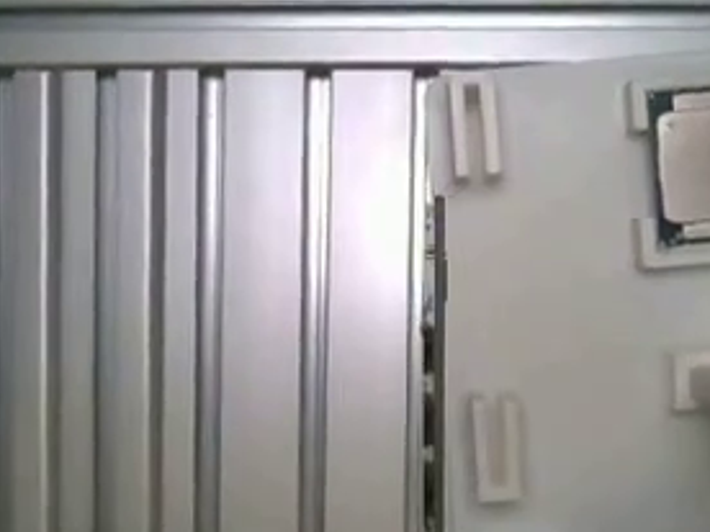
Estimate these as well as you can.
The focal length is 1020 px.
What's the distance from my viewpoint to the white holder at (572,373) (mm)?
Its depth is about 354 millimeters.

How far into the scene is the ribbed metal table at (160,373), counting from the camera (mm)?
The camera is 376 millimeters from the ribbed metal table at (160,373).

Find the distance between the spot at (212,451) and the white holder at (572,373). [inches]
Roughly 5.3 inches in a straight line.

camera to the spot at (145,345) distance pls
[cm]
Somewhere near 37.4 centimeters.

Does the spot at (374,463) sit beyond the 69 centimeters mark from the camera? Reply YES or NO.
NO

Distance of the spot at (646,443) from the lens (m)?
0.350 meters or so.

